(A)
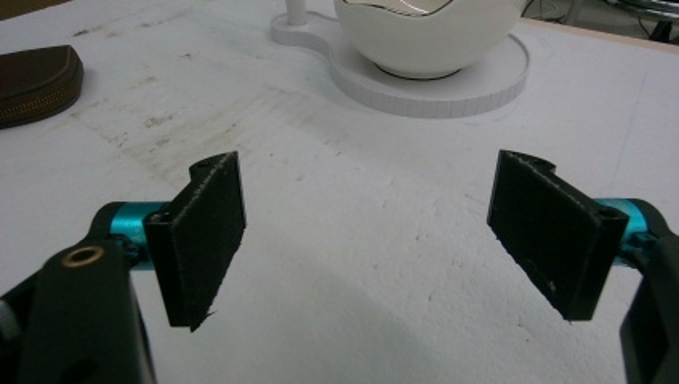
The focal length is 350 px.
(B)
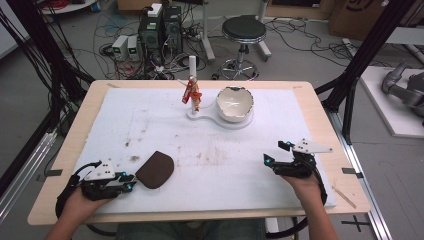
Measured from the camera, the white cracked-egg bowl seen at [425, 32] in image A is 0.216 m away.
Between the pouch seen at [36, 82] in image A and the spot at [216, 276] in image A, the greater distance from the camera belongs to the pouch seen at [36, 82] in image A.
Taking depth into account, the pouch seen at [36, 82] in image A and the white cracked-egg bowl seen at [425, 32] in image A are 0.291 m apart.
